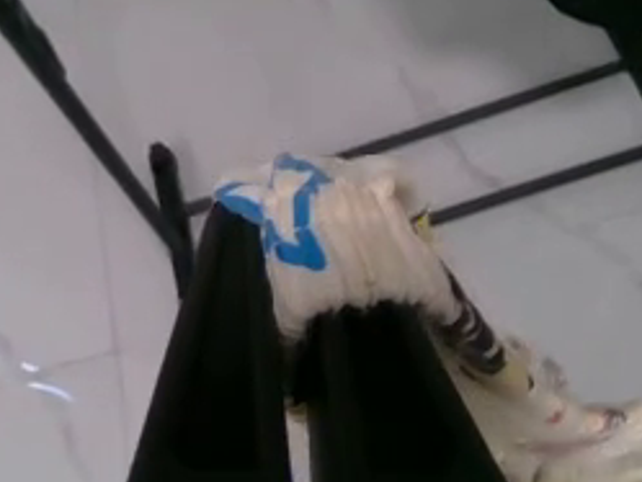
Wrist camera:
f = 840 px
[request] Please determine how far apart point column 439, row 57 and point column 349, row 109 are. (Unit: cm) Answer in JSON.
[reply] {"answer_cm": 16.0}
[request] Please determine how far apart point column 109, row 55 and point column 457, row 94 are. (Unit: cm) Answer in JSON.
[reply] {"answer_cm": 59.1}
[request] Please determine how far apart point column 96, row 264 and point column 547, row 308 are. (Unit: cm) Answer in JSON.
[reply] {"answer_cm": 64.6}
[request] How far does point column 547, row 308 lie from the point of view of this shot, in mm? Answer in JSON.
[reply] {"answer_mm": 1143}
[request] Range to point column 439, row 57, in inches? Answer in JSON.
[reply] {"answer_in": 52.4}
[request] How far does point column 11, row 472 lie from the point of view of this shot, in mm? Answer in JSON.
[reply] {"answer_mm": 1136}
